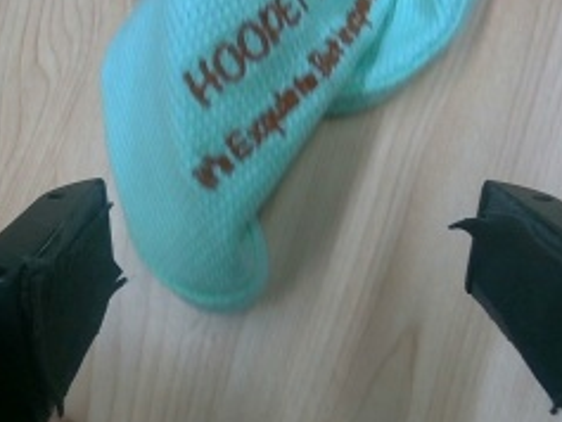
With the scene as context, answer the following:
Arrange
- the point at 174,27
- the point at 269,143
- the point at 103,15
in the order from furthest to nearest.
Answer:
the point at 103,15 → the point at 269,143 → the point at 174,27

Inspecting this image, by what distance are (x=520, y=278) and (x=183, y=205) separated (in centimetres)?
8.3

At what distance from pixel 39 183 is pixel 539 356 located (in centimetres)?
17.1

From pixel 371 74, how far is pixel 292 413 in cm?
10.6

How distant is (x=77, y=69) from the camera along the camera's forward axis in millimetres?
190

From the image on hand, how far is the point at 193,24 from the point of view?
12.3cm

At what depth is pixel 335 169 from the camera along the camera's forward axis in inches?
6.41

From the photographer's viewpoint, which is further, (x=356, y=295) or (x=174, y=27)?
(x=356, y=295)

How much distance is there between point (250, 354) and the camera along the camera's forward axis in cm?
16.2

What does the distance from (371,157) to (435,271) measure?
0.039 metres

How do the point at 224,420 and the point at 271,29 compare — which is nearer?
the point at 271,29

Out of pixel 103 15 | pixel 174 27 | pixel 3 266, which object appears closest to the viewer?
pixel 3 266

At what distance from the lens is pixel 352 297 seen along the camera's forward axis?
15.7 centimetres

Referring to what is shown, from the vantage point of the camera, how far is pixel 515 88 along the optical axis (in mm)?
155

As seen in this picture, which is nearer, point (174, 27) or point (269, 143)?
point (174, 27)

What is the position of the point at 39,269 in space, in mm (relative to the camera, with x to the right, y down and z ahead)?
(-35, 8, 72)

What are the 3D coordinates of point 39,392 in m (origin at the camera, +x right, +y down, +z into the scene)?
(-0.035, 0.027, 0.073)

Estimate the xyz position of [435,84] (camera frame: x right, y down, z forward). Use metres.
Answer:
(0.047, -0.039, 0.160)

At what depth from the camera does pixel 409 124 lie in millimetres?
160

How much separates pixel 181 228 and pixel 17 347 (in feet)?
0.237

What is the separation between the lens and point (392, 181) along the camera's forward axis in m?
0.159

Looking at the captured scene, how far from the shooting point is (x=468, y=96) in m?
0.157

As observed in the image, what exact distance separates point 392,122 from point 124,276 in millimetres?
102
